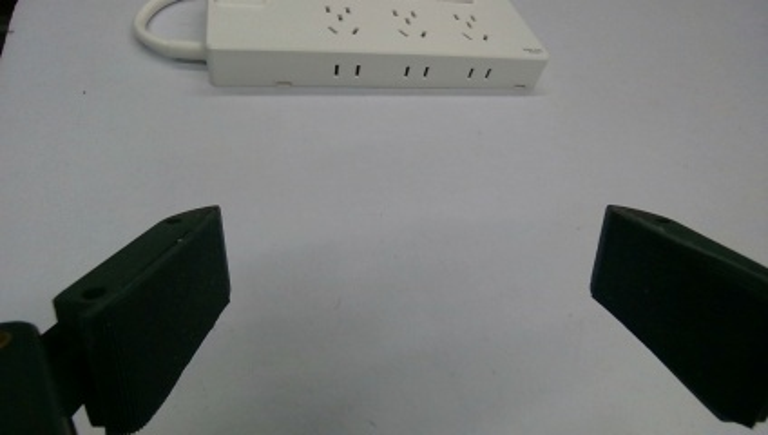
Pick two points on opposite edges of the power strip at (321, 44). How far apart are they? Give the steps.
Actual size ~ 24.8 cm
Edges: (144, 44), (540, 44)
Apparent size = 540 - 144 = 396 px
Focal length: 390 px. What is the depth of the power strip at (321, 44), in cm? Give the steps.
Depth = focal length * actual size / apparent size = 390 * 24.8 / 396 = 24.4 cm
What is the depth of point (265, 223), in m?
0.18
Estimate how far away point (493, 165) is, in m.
0.23
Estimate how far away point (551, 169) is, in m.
0.23
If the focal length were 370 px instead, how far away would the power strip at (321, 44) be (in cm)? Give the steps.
Depth = focal length * actual size / apparent size = 370 * 24.8 / 396 = 23.2 cm
